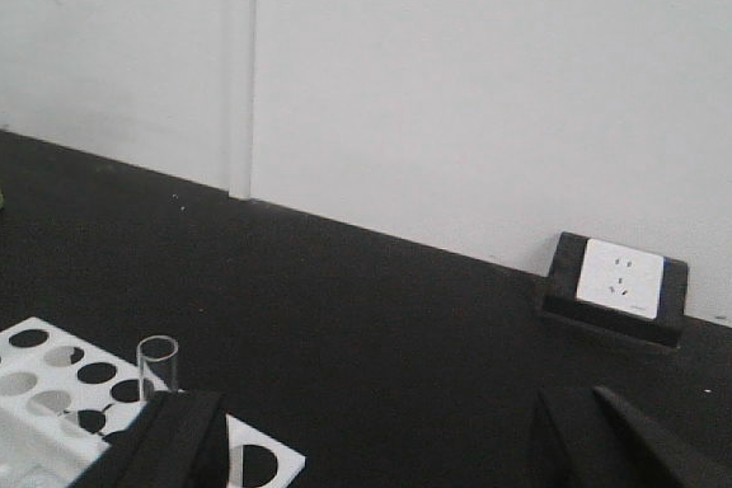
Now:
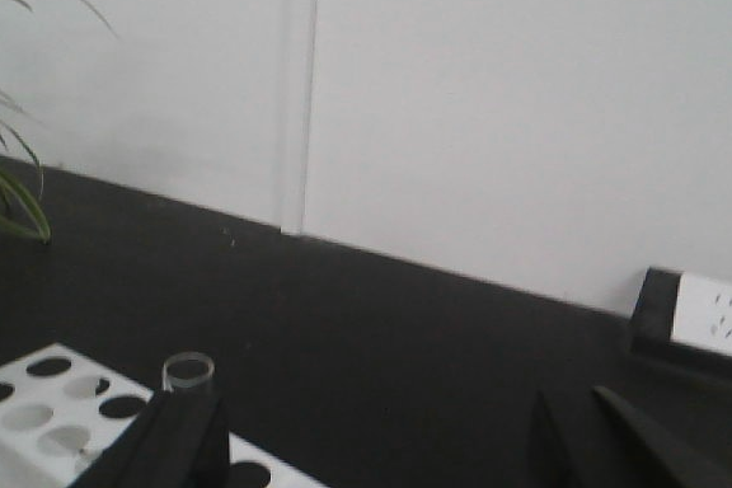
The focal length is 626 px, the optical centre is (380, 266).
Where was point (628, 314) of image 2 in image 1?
[542, 275]
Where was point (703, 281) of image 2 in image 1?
[606, 245]
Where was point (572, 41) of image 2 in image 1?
[497, 27]
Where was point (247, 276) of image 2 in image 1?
[197, 241]
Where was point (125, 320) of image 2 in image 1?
[84, 287]
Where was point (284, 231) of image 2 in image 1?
[231, 196]
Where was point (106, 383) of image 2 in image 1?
[80, 351]
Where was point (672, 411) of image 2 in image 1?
[571, 360]
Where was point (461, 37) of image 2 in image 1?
[397, 18]
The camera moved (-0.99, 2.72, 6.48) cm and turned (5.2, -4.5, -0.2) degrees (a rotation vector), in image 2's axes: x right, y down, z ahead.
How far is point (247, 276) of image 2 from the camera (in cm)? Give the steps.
Match in image 1: (197, 241)
Lens distortion: small
Without the rotation = (197, 241) rotated by (-5.2, 4.5, 0.2) degrees = (249, 297)
Disparity in y = 297 - 276 = 21 px
Pixels from centre = 297 - 266 = 31 px
Depth = (focal length · move down - pixels from centre · move ahead) / disparity = (626 · 2.72 - 31 · 6.48) / 21 = (1702.72 - 200.88) / 21 = 1501.84 / 21 = 71.5 cm
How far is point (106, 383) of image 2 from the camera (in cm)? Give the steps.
Match in image 1: (80, 351)
Lens distortion: small
Without the rotation = (80, 351) rotated by (-5.2, 4.5, 0.2) degrees = (134, 405)
Disparity in x = 134 - 106 = 28 px
Pixels from centre = 134 - 380 = -246 px
Depth = (focal length · move right - pixels from centre · move ahead) / disparity = (626 · (-0.99) - (-246) · 6.48) / 28 = (-619.74 - (-1594.08)) / 28 = 974.34 / 28 = 34.8 cm
